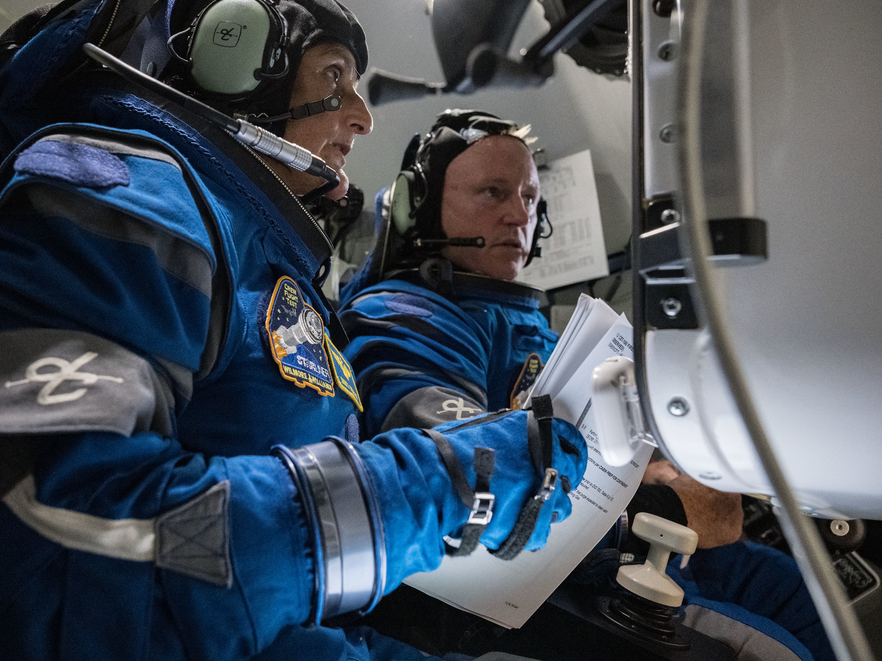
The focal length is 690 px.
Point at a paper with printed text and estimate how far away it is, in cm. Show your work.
Pixel: (567, 536)
Opposite edges: (491, 618), (629, 325)
Size in pixels = sqrt((629 - 491)**2 + (618 - 325)**2) = 324 px
True size ~ 25.9 cm
Depth = focal length * true size / size in pixels = 690 * 25.9 / 324 = 55.2 cm
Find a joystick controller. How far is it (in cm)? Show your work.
Pixel: (651, 584)
Opposite edges: (642, 639), (663, 518)
Size in pixels = sqrt((663 - 642)**2 + (639 - 518)**2) = 123 px
True size ~ 9.7 cm
Depth = focal length * true size / size in pixels = 690 * 9.7 / 123 = 54.4 cm
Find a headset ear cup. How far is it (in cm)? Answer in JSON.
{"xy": [236, 45], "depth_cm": 58.5}
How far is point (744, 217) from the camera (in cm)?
34.4
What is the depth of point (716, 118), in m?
0.35
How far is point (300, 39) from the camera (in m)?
0.64
